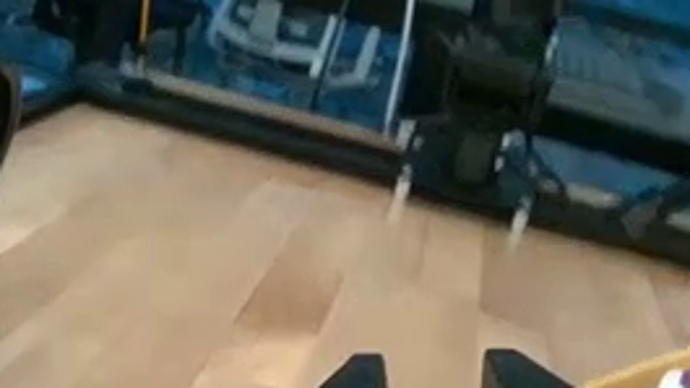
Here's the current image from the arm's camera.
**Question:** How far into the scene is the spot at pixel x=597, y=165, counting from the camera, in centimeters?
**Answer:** Roughly 111.2 cm from the viewpoint.

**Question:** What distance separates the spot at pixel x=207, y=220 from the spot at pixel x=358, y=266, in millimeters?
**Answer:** It comes to 115 mm.

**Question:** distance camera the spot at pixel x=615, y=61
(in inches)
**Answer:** 55.3 in.

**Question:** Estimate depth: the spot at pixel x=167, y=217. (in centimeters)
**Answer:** Its depth is about 59.6 cm.

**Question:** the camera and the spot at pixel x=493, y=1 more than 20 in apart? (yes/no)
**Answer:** yes

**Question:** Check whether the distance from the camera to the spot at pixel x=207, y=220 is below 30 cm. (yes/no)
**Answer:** no

